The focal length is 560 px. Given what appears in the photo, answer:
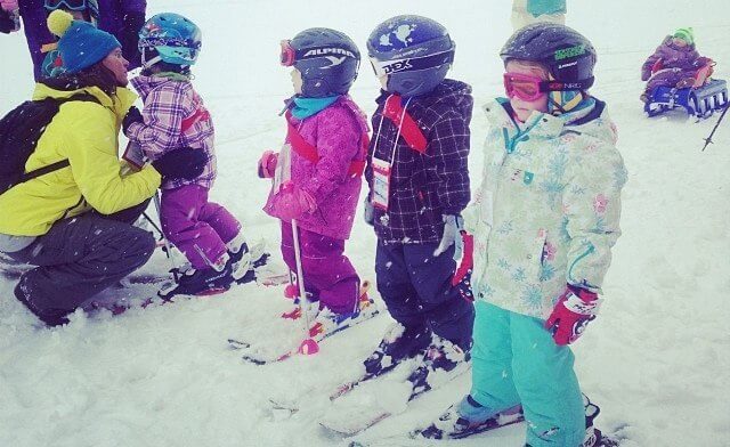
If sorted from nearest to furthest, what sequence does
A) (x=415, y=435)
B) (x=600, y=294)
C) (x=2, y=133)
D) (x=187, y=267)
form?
(x=600, y=294) → (x=415, y=435) → (x=2, y=133) → (x=187, y=267)

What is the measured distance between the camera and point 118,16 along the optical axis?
16.7ft

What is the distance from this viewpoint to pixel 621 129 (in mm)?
8219

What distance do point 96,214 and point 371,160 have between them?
224cm

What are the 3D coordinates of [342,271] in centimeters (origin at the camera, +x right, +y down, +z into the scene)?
(-16, 34, 397)

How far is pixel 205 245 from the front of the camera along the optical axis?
4.48 metres

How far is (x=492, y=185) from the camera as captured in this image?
102 inches

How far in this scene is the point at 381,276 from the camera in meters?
3.51

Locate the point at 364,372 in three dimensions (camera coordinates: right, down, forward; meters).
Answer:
(0.00, 0.94, 3.53)

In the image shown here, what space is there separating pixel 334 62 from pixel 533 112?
4.87 ft

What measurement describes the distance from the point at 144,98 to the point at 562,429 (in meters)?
3.52

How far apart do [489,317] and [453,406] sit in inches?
24.6

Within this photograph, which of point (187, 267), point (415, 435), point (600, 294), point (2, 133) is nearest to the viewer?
point (600, 294)

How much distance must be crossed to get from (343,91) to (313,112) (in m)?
0.25

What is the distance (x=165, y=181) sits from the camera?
433cm

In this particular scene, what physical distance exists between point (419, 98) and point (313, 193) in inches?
33.9

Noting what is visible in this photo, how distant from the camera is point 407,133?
119 inches

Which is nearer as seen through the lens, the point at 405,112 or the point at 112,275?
the point at 405,112

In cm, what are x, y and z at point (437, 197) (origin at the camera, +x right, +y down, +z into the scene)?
(41, -14, 315)

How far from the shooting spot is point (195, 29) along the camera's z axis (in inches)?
163

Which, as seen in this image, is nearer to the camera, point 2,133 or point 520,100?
point 520,100

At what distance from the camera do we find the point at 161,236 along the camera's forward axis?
5.33m

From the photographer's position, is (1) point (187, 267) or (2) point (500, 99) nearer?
(2) point (500, 99)
